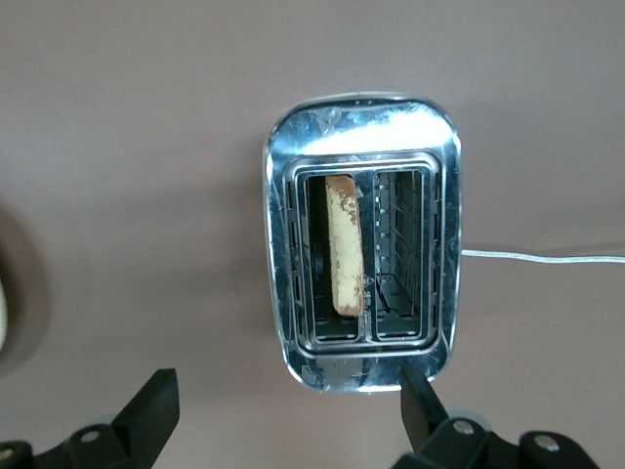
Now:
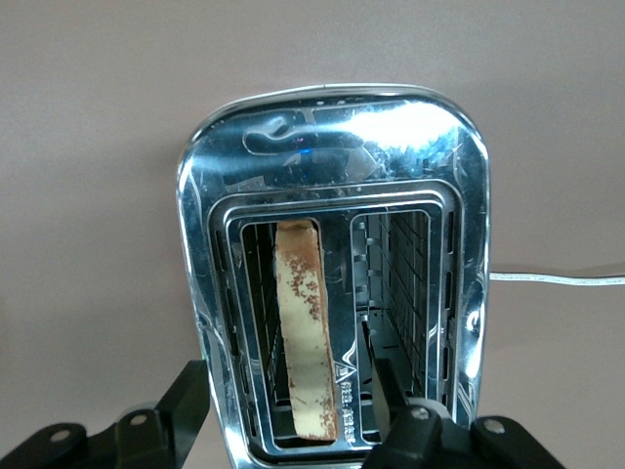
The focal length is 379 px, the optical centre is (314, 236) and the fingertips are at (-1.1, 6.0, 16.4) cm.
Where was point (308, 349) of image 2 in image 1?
[349, 242]
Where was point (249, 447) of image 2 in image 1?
[297, 340]
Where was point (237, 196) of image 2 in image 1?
[303, 158]
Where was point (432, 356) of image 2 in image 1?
[425, 272]
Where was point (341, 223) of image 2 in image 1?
[367, 176]
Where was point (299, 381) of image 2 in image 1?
[343, 262]
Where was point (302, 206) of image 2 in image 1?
[343, 166]
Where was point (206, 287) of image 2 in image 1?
[279, 218]
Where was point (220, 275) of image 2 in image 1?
[288, 212]
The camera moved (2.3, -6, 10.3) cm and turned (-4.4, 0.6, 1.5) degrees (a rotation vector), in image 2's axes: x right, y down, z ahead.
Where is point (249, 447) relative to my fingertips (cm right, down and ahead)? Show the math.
Same point in image 1: (297, 340)
Lens distortion: small
With the camera's turn undone = (297, 340) rotated by (4.4, -0.6, -1.5) degrees = (296, 310)
Parallax in y = 310 - 447 = -137 px
Pixels from centre = 310 - 236 = 74 px
Depth = (focal length * move down - pixels from centre * move ahead) / parallax = (379 * (-6) - 74 * 10.3) / (-137) = (-2274 - 762.2) / (-137) = -3036.2 / (-137) = 22.2 cm
Right of the camera = (x - centre x) * depth / focal length = (249 - 314) * 22.2 / 379 = -3.8 cm
Down from the camera = (y - centre y) * depth / focal length = (447 - 236) * 22.2 / 379 = 12.4 cm
From the fingertips = (right, down, depth) - fingertips = (-3.8, 12.4, 22.2) - (-1.1, 6.0, 16.4) = (-2.7, 6.4, 5.8) cm
Between the fingers? no
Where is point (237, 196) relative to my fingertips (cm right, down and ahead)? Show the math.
Same point in image 1: (303, 158)
Lens distortion: small
With the camera's turn undone = (303, 158) rotated by (4.4, -0.6, -1.5) degrees = (296, 127)
Parallax in y = 127 - 196 = -69 px
Pixels from centre = 127 - 236 = -109 px
Depth = (focal length * move down - pixels from centre * move ahead) / parallax = (379 * (-6) - (-109) * 10.3) / (-69) = (-2274 - (-1122.7)) / (-69) = -1151.3 / (-69) = 16.7 cm
Right of the camera = (x - centre x) * depth / focal length = (237 - 314) * 16.7 / 379 = -3.4 cm
Down from the camera = (y - centre y) * depth / focal length = (196 - 236) * 16.7 / 379 = -1.8 cm
From the fingertips = (right, down, depth) - fingertips = (-3.4, -1.8, 16.7) - (-1.1, 6.0, 16.4) = (-2.3, -7.8, 0.3) cm
Between the fingers? no
